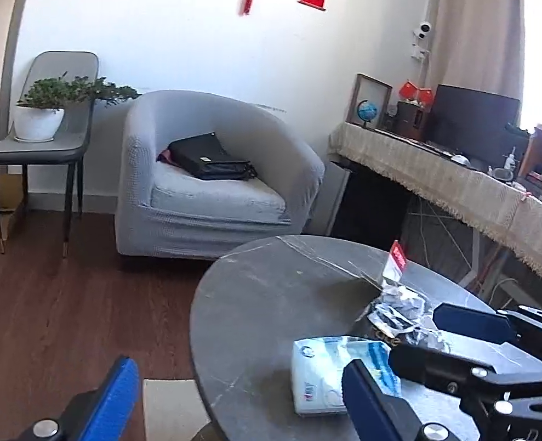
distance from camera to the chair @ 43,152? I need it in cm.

98.7 cm, roughly.

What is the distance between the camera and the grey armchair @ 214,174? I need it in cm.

Maybe 125.9 cm.

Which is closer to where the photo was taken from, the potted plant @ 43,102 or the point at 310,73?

The potted plant @ 43,102, I think.

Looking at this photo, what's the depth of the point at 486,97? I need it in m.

Estimated at 1.353 m.

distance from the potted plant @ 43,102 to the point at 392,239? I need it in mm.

About 1837 mm apart.

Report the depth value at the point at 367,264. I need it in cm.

I'd say 47.9 cm.

